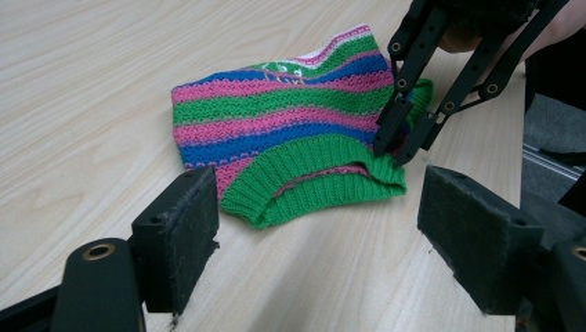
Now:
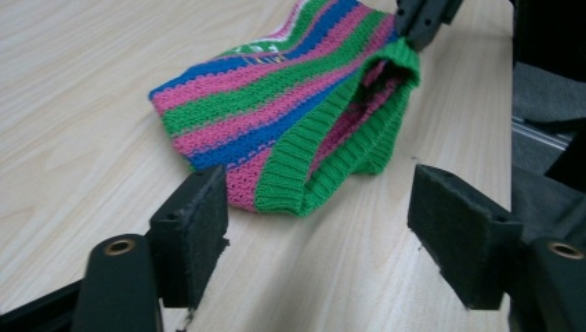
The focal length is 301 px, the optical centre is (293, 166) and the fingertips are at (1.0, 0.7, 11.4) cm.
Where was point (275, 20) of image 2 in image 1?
[302, 42]
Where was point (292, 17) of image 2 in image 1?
[327, 50]
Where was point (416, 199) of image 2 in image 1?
[427, 201]
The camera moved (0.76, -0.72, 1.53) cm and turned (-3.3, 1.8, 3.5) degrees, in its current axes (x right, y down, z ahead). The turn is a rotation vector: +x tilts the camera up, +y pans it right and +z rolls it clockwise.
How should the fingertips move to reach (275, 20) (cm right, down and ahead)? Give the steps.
Same point in image 1: (302, 42)
Lens distortion: small
With the camera's turn undone = (302, 42) rotated by (3.3, -1.8, -3.5) degrees = (284, 21)
Shift in x = 284 - 275 = 9 px, too small to triangulate
Depth: about 27.4 cm
Right of the camera = (x - centre x) * depth / focal length = (275 - 293) * 27.4 / 301 = -1.6 cm
Down from the camera = (y - centre y) * depth / focal length = (20 - 166) * 27.4 / 301 = -13.3 cm
Offset = (right, down, depth) - fingertips = (-1.6, -13.3, 27.4) - (1.0, 0.7, 11.4) = (-2.6, -14.0, 16.0) cm
Between the fingers? no
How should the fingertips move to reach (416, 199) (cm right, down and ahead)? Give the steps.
Same point in image 1: (427, 201)
Lens distortion: small
With the camera's turn undone = (427, 201) rotated by (3.3, -1.8, -3.5) degrees = (417, 175)
Shift in y = 175 - 199 = -24 px
Pixels from centre = 175 - 166 = 9 px
Depth = (focal length * move down - pixels from centre * move ahead) / shift = (301 * (-0.72) - 9 * 1.53) / (-24) = (-216.72 - 13.77) / (-24) = -230.49 / (-24) = 9.6 cm
Right of the camera = (x - centre x) * depth / focal length = (416 - 293) * 9.6 / 301 = 3.9 cm
Down from the camera = (y - centre y) * depth / focal length = (199 - 166) * 9.6 / 301 = 1.1 cm
Offset = (right, down, depth) - fingertips = (3.9, 1.1, 9.6) - (1.0, 0.7, 11.4) = (2.9, 0.4, -1.8) cm
Between the fingers? maybe
